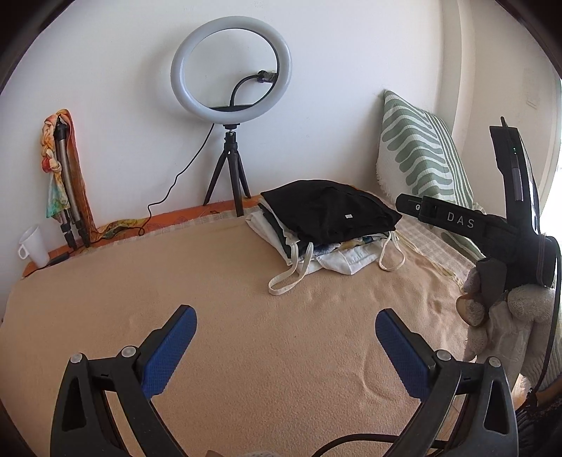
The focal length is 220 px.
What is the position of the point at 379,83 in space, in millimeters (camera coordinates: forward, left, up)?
(545, -335, 550)

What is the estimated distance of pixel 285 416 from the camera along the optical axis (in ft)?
0.552

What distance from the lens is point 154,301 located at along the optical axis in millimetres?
272

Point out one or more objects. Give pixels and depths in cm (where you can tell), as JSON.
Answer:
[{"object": "tan blanket", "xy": [228, 316], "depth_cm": 26.8}, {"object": "black garment", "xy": [327, 211], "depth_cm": 36.3}, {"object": "small tripod", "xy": [230, 151], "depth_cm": 43.7}, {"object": "scarf", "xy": [55, 195]}, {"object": "white cup", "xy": [33, 246]}]

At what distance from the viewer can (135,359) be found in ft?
0.189

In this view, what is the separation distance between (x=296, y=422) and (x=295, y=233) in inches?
10.23

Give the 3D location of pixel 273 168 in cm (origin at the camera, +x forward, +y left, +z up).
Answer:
(57.7, 2.6, 20.4)

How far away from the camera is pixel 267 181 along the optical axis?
59.4 centimetres

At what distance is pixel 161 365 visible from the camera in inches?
2.57

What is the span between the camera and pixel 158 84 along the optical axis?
306mm

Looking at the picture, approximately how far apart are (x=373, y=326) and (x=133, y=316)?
0.343 metres

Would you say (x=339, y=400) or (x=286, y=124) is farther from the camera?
(x=286, y=124)

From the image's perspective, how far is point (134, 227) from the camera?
41.7 cm

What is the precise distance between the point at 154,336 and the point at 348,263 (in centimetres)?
31.7

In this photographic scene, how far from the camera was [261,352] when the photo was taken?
0.231 meters

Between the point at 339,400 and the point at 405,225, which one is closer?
the point at 339,400

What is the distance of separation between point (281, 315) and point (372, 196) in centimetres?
32.8

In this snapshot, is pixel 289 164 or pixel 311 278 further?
pixel 289 164
